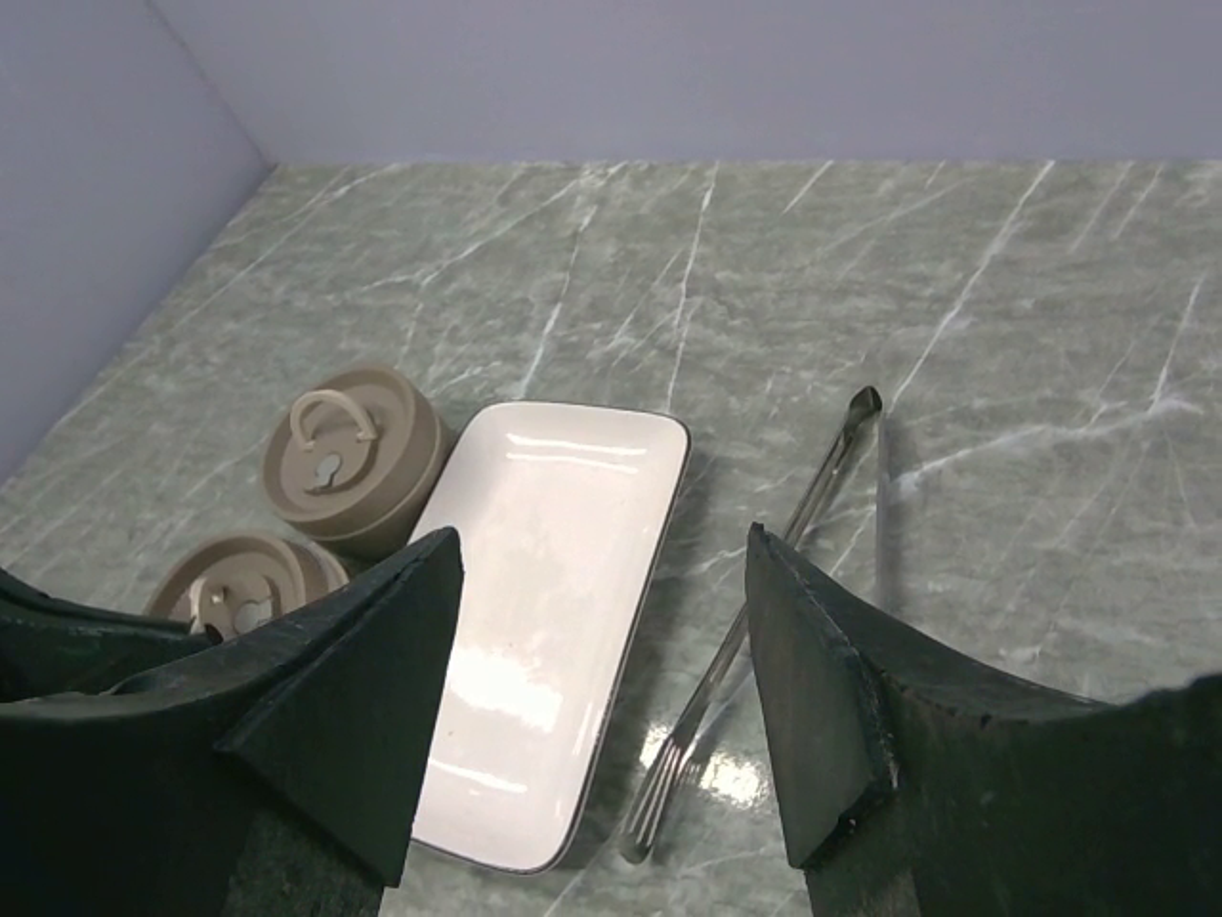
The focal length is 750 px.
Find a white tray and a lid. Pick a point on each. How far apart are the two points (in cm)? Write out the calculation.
White tray: pixel (554, 491), depth ≈ 45.5 cm
Lid: pixel (239, 581), depth ≈ 41.6 cm
Difference in the image plane ≈ 17.9 cm
Depth difference = 45.5 - 41.6 = 3.9 cm
Total distance = sqrt(difference in the image plane^2 + depth difference^2) = sqrt(17.9^2 + 3.9^2) = 18.3 cm
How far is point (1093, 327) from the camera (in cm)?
42.4
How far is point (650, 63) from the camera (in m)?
0.573
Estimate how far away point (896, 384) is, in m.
0.442
